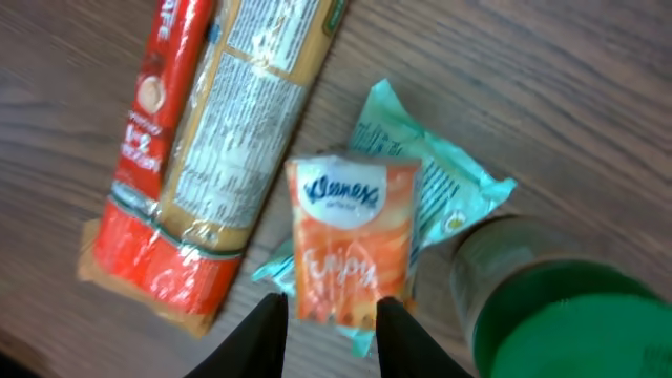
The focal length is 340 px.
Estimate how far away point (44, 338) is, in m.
0.25
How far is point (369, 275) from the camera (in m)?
0.13
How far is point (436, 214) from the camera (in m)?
0.15
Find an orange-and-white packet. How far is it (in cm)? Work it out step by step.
Pixel: (353, 193)
Edges: (294, 239), (414, 246)
Size in the image = √((414 − 294)² + (246 − 239)²) = 120 px
Actual size ≈ 4.8 cm
Depth = focal length × actual size / size in the image = 340 × 4.8 / 120 = 13.6 cm
